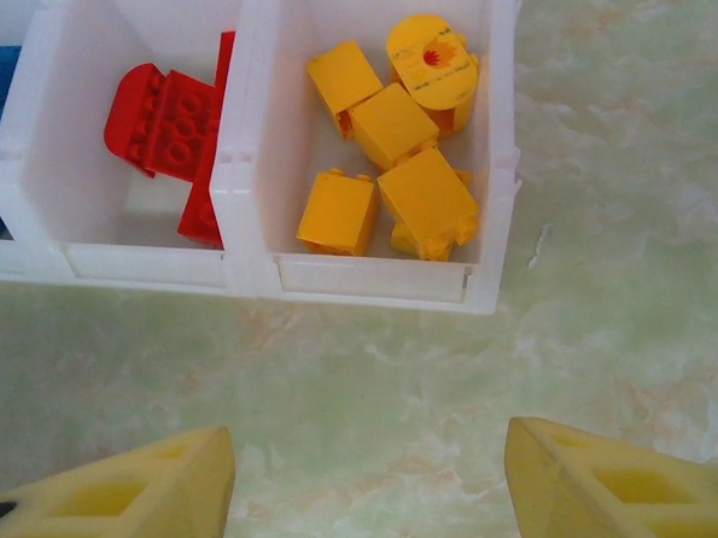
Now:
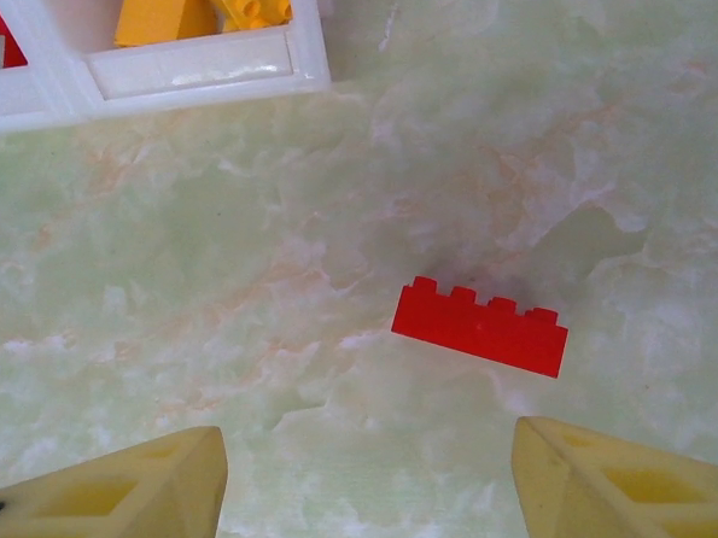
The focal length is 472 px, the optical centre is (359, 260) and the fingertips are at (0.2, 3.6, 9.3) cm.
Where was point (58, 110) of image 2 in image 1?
[237, 289]
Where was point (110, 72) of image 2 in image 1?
[295, 271]
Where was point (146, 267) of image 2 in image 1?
[286, 434]
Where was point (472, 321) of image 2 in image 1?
out of view
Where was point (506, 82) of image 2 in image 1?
[647, 322]
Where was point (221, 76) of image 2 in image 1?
[393, 292]
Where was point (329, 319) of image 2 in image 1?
[457, 522]
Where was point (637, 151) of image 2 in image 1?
out of view
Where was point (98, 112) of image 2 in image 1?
[270, 295]
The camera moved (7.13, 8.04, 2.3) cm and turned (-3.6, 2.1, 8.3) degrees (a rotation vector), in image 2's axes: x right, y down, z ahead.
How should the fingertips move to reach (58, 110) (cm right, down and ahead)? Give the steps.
Match in image 1: (237, 289)
Lens distortion: small
Corrected for the turn = (237, 289) rotated by (3.6, -2.1, -8.3) degrees = (222, 278)
Shift in y = 278 - 110 = 168 px
Pixels from centre = 278 - 260 = 18 px
Depth = (focal length * move down - pixels from centre * move ahead) / shift = (472 * 8.04 - 18 * 2.3) / 168 = (3794.88 - 41.4) / 168 = 3753.48 / 168 = 22.3 cm
Right of the camera ≈ -14.4 cm
Down from the camera ≈ -7.2 cm
Offset = (right, down, depth) - fingertips = (-14.4, -7.2, 22.3) - (0.2, 3.6, 9.3) = (-14.6, -10.8, 13.0) cm
If I closed now, would that point be between the fingertips? no
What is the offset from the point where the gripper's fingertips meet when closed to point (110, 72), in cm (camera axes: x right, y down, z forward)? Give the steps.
Match in image 1: (295, 271)
Lens distortion: small
Corrected for the turn = (295, 271) rotated by (3.6, -2.1, -8.3) degrees = (277, 252)
Shift in y = 252 - 72 = 180 px
Pixels from centre = 252 - 260 = -8 px
Depth = (focal length * move down - pixels from centre * move ahead) / shift = (472 * 8.04 - (-8) * 2.3) / 180 = (3794.88 - (-18.4)) / 180 = 3813.28 / 180 = 21.2 cm
Right of the camera = (x - centre x) * depth / focal length = (110 - 359) * 21.2 / 472 = -11.2 cm
Down from the camera = (y - centre y) * depth / focal length = (72 - 260) * 21.2 / 472 = -8.4 cm
Offset = (right, down, depth) - fingertips = (-11.2, -8.4, 21.2) - (0.2, 3.6, 9.3) = (-11.4, -12.0, 11.9) cm
If I closed now, would that point be between the fingertips? no
